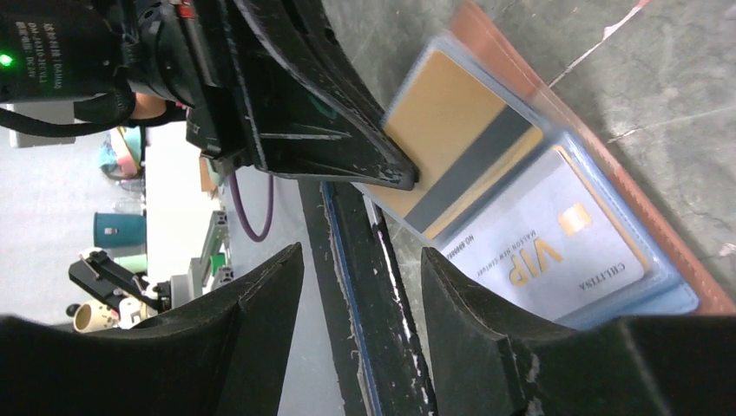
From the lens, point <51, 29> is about 0.17 m away.
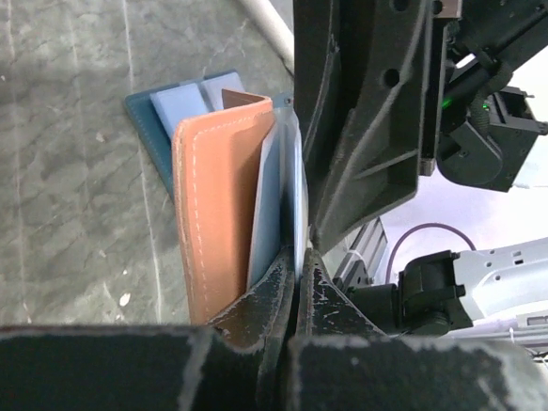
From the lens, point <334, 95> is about 0.19 m away.
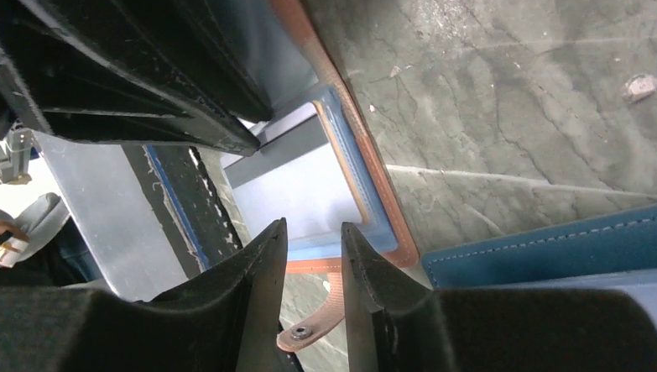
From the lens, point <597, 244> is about 0.10 m away.
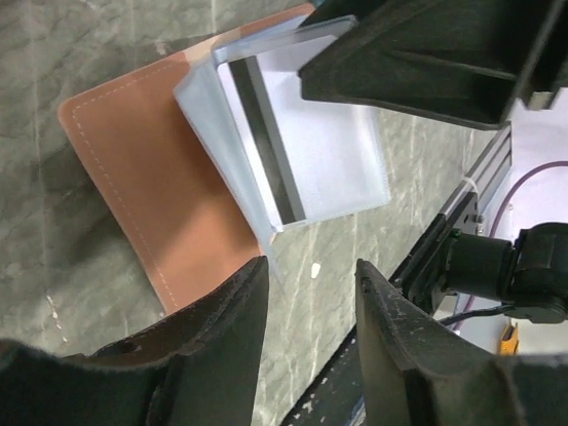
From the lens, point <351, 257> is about 0.32 m away.
